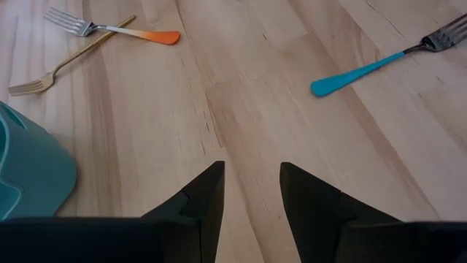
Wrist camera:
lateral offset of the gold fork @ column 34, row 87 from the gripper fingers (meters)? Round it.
Roughly 0.27 m to the left for the gold fork @ column 34, row 87.
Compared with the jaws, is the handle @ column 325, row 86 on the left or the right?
Easy: right.
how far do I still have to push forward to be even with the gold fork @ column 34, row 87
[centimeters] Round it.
Estimated 21 cm.
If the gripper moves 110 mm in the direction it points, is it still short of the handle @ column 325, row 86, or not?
yes
